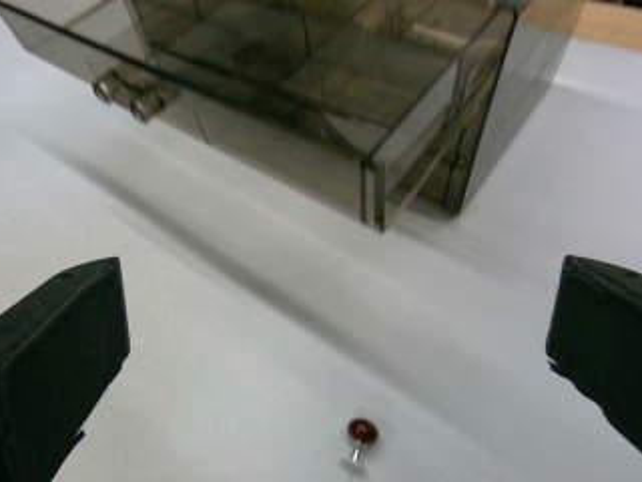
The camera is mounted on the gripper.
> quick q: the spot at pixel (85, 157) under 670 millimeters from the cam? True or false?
True.
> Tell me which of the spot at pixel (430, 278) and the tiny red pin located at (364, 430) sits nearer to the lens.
Going with the tiny red pin located at (364, 430).
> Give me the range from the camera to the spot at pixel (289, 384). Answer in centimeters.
Roughly 18.0 centimeters from the viewpoint.
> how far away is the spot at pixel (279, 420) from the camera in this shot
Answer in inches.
It's roughly 6.8 inches from the lens.
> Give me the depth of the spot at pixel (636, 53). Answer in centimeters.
29.7 centimeters, roughly.
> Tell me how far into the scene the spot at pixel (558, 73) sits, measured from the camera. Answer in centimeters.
Somewhere near 29.1 centimeters.
